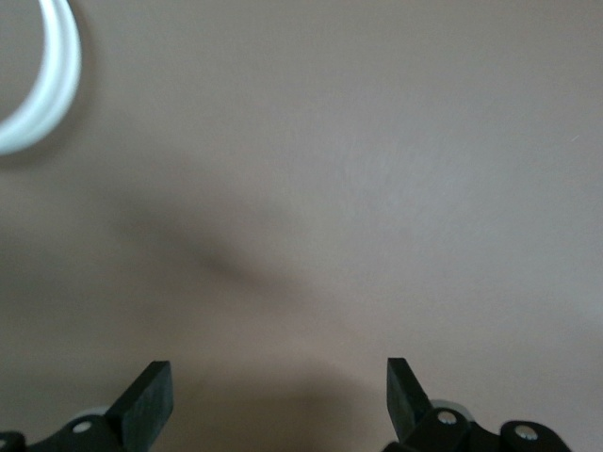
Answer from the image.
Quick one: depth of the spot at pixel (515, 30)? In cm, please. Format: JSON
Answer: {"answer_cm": 28.3}
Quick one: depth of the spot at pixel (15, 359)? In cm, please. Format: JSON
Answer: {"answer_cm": 29.7}
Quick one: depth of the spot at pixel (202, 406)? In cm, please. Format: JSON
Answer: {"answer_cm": 31.4}
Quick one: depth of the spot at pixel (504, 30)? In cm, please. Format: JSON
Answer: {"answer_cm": 28.3}
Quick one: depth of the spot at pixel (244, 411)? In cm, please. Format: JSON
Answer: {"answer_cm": 31.7}
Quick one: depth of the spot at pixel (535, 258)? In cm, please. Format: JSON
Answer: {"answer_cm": 31.3}
